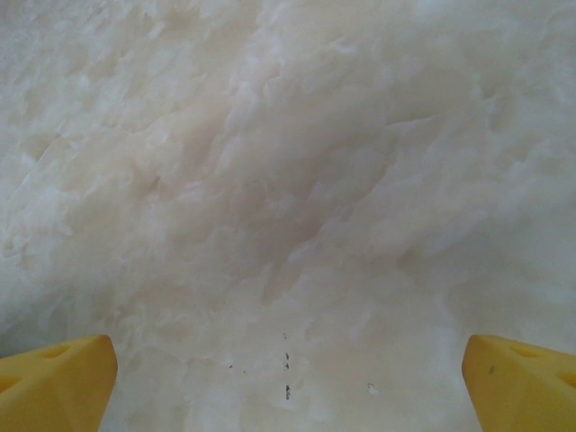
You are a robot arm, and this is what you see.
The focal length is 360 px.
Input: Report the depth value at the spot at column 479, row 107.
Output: Looks like 6.4 in.
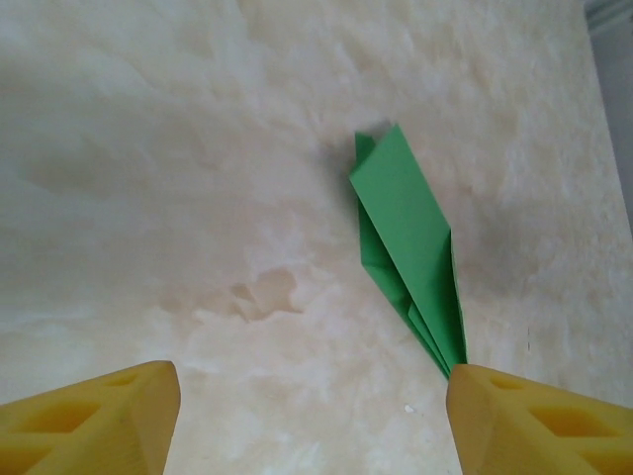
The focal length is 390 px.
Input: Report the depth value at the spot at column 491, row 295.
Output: Looks like 13.2 in.
